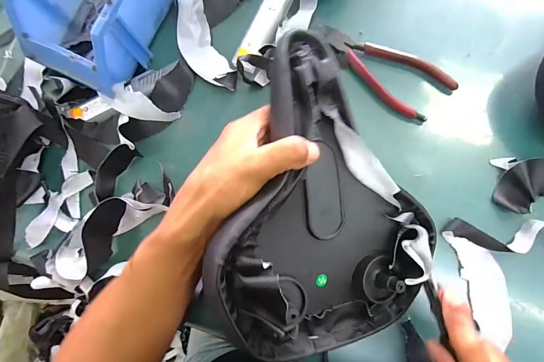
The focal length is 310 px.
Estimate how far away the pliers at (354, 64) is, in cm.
32.9
